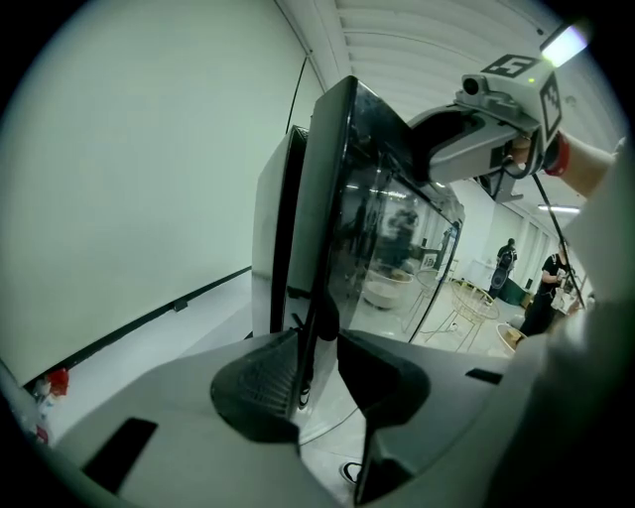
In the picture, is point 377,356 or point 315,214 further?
point 315,214

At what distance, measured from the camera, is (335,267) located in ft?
0.295

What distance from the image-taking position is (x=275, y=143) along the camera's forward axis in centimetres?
96.5

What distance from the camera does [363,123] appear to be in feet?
0.228

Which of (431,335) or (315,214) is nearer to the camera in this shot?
(315,214)

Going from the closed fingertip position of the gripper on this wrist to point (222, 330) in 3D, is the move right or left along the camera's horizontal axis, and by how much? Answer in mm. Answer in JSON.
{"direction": "left", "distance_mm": 502}

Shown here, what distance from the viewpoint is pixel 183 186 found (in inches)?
19.12

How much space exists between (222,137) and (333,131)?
88.1 cm

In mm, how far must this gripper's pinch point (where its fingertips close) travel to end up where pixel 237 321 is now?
851

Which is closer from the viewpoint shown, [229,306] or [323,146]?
[323,146]

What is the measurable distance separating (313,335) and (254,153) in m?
1.095

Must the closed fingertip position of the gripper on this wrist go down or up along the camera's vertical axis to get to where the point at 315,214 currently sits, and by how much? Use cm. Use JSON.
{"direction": "up", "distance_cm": 7.7}

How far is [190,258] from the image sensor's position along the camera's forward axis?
62.0 centimetres

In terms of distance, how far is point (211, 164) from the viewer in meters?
0.581

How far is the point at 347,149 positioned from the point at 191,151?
79.0 centimetres

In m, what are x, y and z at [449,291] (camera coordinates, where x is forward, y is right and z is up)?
(2.934, 3.322, -0.872)

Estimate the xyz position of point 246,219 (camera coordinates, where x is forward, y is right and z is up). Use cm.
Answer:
(95.0, -47.0, 24.7)

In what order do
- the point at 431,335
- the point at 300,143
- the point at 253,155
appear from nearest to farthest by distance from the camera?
the point at 300,143, the point at 253,155, the point at 431,335

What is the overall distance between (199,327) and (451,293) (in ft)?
14.983

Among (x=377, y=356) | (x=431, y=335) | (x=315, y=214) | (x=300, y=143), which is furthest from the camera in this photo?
(x=431, y=335)

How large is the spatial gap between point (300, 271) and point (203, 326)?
0.826m

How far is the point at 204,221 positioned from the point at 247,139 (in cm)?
55.6

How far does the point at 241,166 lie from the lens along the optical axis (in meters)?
0.763

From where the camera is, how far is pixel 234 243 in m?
0.901

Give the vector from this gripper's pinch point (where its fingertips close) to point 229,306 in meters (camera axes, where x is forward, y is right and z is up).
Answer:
(0.679, -0.515, -0.242)

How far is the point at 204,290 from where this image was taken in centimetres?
81.7

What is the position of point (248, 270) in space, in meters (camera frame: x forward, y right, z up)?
(1.164, -0.551, -0.117)
